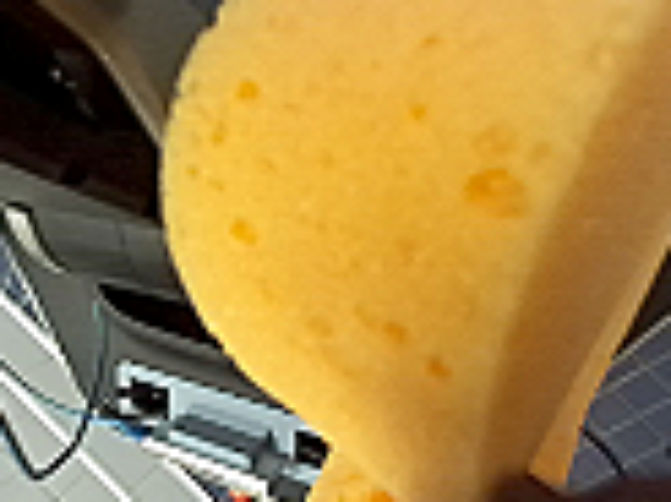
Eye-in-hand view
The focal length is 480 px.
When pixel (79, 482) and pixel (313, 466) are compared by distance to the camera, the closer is pixel (313, 466).
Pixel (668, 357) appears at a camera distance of 57 cm.
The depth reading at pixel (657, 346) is 57 cm.
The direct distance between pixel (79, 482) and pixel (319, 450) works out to 81 cm.
